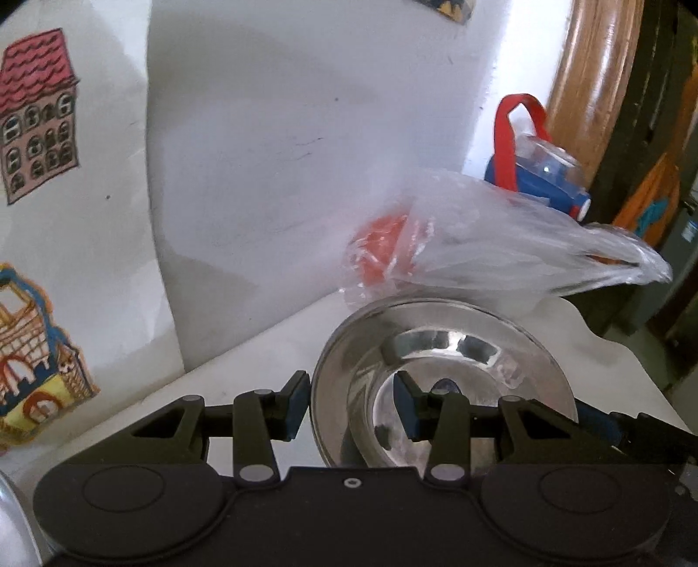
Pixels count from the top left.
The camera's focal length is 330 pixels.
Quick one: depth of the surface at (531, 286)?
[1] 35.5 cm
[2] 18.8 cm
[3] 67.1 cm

2

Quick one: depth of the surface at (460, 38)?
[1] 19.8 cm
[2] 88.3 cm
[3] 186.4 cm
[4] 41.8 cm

1

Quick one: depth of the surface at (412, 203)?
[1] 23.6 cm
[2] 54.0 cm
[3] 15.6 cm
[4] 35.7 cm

1

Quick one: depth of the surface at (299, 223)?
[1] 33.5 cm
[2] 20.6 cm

2

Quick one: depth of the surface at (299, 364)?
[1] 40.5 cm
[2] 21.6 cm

2

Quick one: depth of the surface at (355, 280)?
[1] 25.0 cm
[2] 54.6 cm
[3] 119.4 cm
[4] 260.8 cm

1

